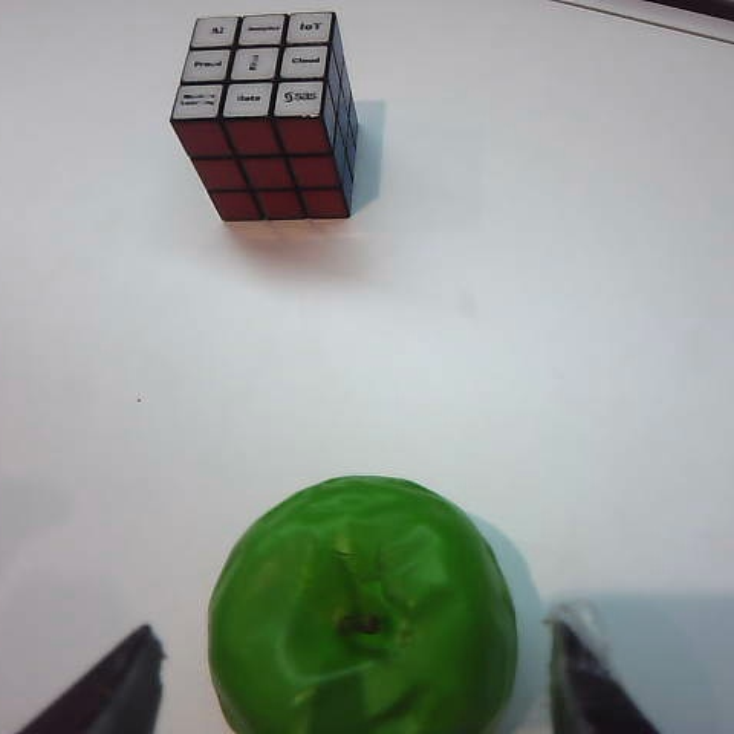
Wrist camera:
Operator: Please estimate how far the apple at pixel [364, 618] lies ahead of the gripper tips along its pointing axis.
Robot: about 4.2 cm
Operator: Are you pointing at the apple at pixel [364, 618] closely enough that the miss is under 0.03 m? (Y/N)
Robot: N
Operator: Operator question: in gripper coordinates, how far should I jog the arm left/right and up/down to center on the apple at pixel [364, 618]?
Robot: 0.6 cm left, 4.9 cm down
